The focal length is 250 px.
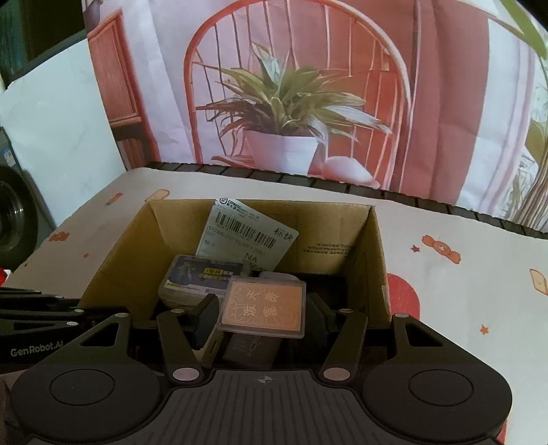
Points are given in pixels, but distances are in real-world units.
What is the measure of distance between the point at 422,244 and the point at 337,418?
31.7cm

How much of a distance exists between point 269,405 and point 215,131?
51.0cm

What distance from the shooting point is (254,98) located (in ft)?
1.296

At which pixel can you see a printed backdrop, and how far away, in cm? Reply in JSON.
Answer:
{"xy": [284, 102], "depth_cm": 37.9}

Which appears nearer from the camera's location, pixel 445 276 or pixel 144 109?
pixel 445 276

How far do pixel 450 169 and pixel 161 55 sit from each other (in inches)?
22.47

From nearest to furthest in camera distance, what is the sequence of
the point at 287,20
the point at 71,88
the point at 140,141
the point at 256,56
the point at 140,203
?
1. the point at 287,20
2. the point at 256,56
3. the point at 140,203
4. the point at 140,141
5. the point at 71,88

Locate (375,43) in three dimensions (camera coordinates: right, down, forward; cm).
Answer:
(15.5, -26.7, 24.8)

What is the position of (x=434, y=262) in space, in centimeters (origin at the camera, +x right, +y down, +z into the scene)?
(21.2, 2.9, 26.4)

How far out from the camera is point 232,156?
1.653ft

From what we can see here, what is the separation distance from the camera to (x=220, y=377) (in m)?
0.055

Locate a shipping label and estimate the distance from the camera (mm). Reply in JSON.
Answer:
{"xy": [249, 236], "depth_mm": 228}

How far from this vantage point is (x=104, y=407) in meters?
0.038

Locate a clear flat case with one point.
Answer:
(261,304)

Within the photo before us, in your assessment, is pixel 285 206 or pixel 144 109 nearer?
pixel 285 206

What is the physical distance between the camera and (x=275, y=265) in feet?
0.798

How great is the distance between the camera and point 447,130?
0.921 feet

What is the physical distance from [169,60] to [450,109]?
0.502m

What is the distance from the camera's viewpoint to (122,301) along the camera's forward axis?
0.625 ft

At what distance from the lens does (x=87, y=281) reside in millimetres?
302
